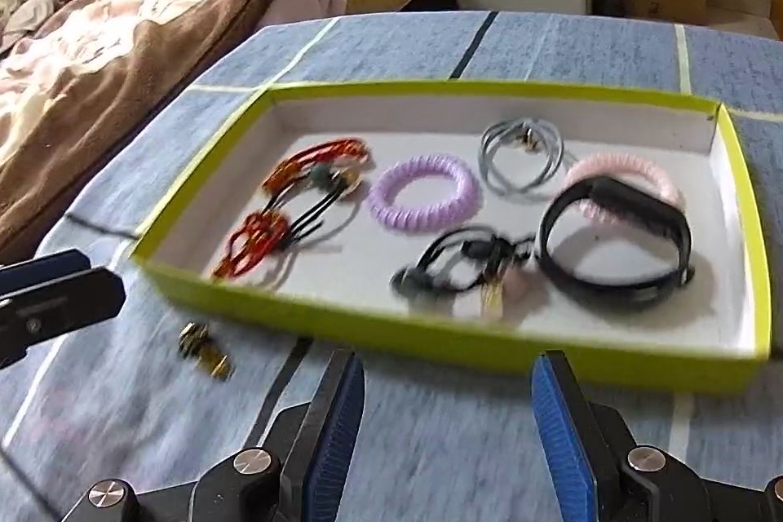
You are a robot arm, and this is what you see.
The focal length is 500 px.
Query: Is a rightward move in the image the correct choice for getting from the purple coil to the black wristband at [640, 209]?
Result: yes
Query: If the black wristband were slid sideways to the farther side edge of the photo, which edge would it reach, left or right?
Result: left
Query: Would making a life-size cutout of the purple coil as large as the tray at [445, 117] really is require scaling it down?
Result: no
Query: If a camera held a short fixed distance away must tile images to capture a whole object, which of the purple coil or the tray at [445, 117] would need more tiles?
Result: the tray
